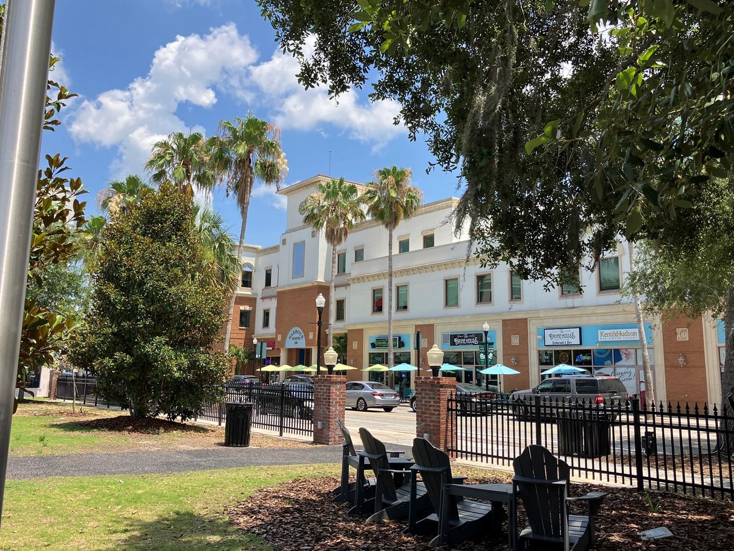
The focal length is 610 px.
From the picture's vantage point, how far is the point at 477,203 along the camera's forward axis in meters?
7.87

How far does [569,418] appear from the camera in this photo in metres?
10.4

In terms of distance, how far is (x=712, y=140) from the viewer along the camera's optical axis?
15.4 ft

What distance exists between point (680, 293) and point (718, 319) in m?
11.3

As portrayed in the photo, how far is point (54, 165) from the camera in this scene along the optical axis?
4.33 meters

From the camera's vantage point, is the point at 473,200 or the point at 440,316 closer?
the point at 473,200

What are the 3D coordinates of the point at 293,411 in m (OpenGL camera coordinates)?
(-2.11, -3.90, -17.54)

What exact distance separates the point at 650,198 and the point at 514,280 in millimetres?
33434

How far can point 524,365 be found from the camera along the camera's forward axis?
35239mm

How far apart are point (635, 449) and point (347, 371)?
39330mm

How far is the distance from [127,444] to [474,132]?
1093 centimetres

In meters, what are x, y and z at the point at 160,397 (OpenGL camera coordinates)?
(-5.83, -3.44, -17.17)

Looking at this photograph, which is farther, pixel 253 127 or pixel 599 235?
pixel 253 127

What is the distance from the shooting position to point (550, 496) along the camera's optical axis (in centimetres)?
554

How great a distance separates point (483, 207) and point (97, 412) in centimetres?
2081

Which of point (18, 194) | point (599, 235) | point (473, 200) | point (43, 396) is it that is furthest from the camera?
point (43, 396)

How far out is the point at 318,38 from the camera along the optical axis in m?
8.72

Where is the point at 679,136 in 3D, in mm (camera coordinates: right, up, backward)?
(2357, 1048, -4590)

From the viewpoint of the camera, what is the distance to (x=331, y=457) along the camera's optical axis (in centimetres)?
1293

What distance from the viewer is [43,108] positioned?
2.42 meters

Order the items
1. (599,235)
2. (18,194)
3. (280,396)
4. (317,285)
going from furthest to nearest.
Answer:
(317,285), (280,396), (599,235), (18,194)

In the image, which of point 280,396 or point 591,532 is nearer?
point 591,532

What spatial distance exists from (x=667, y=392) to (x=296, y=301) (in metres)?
31.8
